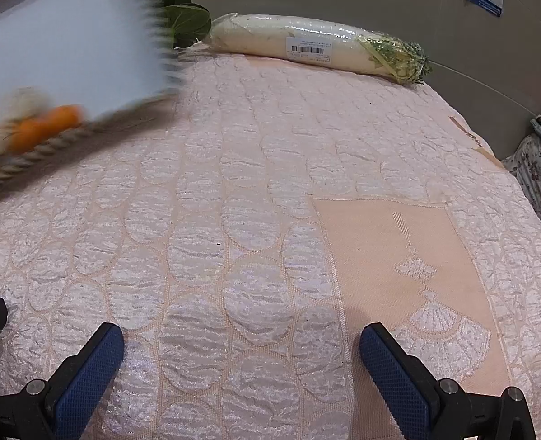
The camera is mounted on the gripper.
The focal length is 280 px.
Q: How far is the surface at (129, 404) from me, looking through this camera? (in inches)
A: 3.2 inches
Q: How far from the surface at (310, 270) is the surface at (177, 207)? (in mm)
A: 82 millimeters
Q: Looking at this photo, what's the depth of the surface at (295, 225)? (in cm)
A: 15.0 centimeters
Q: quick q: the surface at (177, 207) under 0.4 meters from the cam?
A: Yes
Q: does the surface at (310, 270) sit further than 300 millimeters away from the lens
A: No
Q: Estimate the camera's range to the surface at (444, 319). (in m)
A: 0.117 meters
